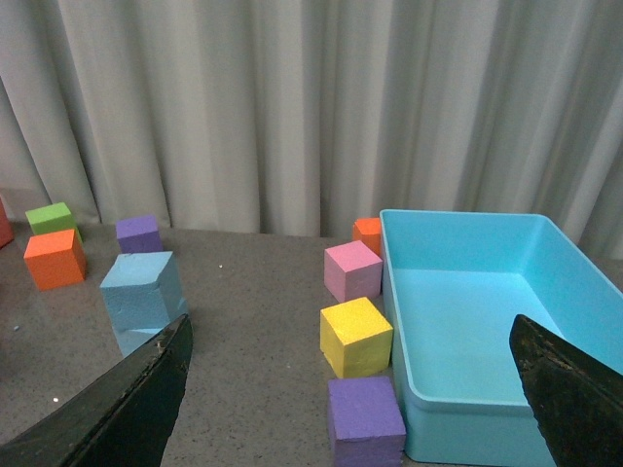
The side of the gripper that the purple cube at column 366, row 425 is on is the right.
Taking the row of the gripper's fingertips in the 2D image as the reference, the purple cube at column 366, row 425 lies below it.
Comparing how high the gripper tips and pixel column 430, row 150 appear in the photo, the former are lower.
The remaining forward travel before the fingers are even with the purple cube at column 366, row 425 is 120 mm.
